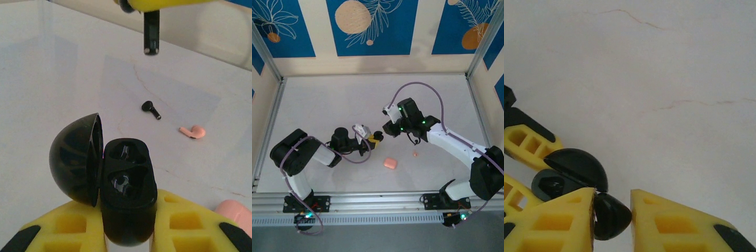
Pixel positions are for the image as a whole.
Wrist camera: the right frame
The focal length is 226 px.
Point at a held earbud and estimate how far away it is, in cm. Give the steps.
Location: (610, 216)
Opposite edges: (612, 196), (613, 237)
Apparent span = √((613 − 612)² + (237 − 196)²) = 41 px
Physical span ≈ 1.7 cm
Distance from the camera = focal length × physical span / apparent span = 226 × 1.7 / 41 = 9.4 cm
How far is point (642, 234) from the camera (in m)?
0.062
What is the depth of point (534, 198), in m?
0.148
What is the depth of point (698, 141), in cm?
24.0
